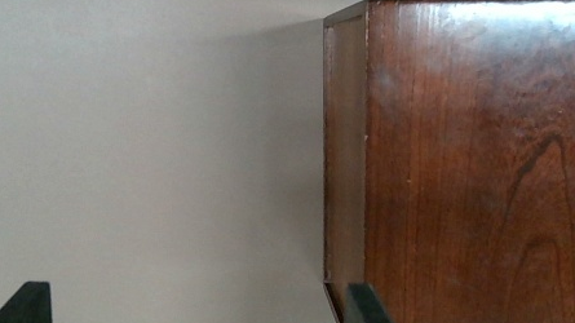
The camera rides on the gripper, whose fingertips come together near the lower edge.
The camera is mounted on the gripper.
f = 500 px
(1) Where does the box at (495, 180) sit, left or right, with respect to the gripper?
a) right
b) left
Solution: a) right
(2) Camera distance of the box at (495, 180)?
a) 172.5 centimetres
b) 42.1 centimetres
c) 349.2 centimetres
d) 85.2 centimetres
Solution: b) 42.1 centimetres
